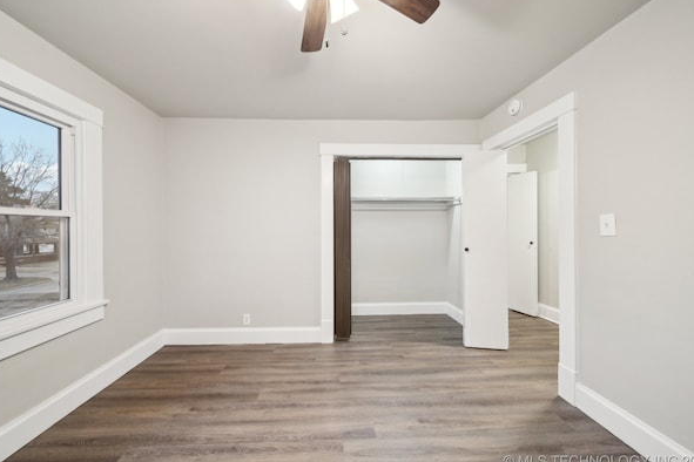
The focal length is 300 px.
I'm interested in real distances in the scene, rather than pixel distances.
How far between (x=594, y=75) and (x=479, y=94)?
2.79ft

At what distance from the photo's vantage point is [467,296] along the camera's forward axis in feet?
10.3

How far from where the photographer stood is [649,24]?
1.58 m

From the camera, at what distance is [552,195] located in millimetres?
4058

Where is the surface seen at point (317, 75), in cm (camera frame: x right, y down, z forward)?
(-22, -117, 222)

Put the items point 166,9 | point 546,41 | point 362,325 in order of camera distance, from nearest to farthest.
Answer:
point 166,9 → point 546,41 → point 362,325

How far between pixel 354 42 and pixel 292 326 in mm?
2666

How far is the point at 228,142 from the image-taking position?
313cm

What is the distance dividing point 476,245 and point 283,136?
231cm

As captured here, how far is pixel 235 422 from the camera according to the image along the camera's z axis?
6.23 ft

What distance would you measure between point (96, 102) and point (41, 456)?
2.28 m

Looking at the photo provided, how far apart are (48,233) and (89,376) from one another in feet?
3.48

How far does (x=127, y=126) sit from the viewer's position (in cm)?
255

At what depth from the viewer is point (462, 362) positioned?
109 inches

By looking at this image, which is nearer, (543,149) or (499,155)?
(499,155)

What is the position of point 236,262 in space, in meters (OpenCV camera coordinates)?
(-1.18, 0.33, 3.17)

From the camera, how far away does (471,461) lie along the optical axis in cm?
162

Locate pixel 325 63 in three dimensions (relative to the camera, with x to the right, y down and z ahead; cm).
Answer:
(-15, -116, 206)

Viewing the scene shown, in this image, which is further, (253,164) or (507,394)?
(253,164)

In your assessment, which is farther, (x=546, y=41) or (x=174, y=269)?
(x=174, y=269)

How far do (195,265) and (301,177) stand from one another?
1.46 meters

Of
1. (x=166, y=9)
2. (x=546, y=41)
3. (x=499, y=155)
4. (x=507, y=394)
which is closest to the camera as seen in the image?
(x=166, y=9)

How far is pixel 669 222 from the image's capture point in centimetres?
152
